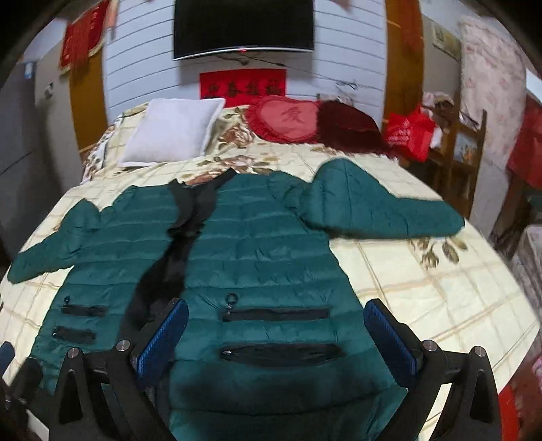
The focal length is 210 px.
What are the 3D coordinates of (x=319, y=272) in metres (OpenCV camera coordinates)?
(0.057, 0.039, 0.252)

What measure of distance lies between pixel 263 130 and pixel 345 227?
0.89 m

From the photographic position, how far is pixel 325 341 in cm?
18.1

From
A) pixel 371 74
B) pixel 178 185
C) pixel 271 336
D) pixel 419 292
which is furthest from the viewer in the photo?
pixel 371 74

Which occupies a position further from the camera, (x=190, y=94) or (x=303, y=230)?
(x=190, y=94)

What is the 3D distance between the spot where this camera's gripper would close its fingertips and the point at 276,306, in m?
0.09

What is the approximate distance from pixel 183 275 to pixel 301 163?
537 millimetres

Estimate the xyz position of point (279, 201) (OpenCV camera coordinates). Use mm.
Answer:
(12, -73, 384)

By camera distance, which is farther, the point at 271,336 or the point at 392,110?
the point at 392,110

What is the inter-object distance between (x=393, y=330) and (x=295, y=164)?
62.0 cm

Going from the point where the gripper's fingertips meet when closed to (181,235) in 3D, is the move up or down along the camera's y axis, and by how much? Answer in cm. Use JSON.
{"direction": "up", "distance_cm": 4.4}

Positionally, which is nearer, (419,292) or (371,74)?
(419,292)

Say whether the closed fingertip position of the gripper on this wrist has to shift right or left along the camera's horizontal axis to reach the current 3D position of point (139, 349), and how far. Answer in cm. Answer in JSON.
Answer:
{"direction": "left", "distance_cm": 5.2}

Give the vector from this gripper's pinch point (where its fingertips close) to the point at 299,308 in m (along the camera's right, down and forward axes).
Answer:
(0.027, 0.034, 0.083)

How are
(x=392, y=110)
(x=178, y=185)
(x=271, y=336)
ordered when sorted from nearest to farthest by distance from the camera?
(x=271, y=336) → (x=178, y=185) → (x=392, y=110)

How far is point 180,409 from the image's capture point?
117mm

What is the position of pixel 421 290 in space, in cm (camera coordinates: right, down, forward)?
(21.7, 7.2, 24.4)

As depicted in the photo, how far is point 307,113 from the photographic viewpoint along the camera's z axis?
969 millimetres

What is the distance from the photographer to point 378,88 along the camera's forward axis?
0.94 metres

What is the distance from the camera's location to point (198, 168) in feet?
2.03

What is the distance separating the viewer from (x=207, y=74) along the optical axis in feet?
2.77

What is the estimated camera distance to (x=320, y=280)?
0.24m

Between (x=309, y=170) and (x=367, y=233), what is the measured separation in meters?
0.33

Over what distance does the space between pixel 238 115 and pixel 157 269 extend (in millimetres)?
1016

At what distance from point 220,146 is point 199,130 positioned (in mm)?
164

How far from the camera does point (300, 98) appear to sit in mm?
1002

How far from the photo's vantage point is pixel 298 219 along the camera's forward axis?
1.124 ft
